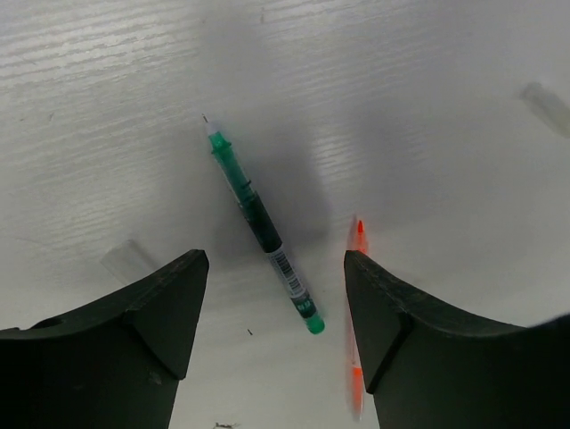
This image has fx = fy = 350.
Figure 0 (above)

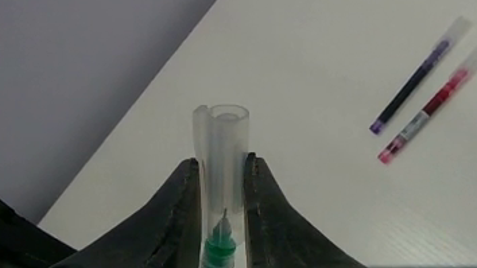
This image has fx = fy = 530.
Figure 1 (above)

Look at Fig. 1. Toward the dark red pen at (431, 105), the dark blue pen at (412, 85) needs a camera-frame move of 1.0 cm to the right, 1.9 cm down and 2.2 cm back.
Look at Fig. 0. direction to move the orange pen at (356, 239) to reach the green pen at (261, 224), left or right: left
